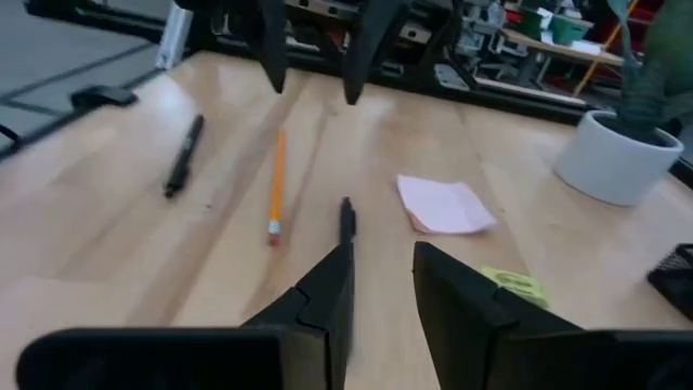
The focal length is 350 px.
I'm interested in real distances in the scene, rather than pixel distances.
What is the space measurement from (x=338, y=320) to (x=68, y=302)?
19.5 centimetres

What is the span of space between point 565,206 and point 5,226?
47.1 centimetres

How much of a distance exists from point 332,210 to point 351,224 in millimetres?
26

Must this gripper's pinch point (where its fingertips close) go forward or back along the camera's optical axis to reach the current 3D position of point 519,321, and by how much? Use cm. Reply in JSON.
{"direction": "back", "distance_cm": 5.0}

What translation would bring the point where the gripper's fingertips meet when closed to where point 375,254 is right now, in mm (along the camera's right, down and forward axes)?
(10, 24, 151)

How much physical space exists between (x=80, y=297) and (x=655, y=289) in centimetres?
41.0

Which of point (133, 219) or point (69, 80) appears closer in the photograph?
point (133, 219)

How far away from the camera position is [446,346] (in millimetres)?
78

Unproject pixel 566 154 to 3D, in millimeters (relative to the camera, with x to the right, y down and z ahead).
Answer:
(262, -51, 415)

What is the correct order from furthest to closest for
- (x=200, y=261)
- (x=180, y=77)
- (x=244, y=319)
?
(x=180, y=77), (x=200, y=261), (x=244, y=319)

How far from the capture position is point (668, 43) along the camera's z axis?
317 mm

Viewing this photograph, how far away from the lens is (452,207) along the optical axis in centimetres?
32.2

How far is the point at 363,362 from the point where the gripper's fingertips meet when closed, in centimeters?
10.9

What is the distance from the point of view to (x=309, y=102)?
472 millimetres

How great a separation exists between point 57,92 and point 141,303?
2.579 meters

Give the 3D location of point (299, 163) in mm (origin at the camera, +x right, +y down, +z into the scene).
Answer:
(-48, -33, 344)

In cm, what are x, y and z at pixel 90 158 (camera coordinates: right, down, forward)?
(-21.8, -3.2, 29.2)

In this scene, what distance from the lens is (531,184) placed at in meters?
0.390

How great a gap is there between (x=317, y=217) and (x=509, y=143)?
0.327m

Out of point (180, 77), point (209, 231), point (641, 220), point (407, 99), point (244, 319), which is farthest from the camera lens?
point (407, 99)

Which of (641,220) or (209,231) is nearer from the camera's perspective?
(209,231)

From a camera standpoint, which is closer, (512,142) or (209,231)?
(209,231)

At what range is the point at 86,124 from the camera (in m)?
0.334

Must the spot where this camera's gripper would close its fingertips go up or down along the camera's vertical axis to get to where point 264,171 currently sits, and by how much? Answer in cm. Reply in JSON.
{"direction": "up", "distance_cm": 4.2}

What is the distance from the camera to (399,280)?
0.800 feet

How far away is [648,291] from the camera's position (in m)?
0.278

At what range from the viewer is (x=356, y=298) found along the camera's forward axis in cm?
22.5
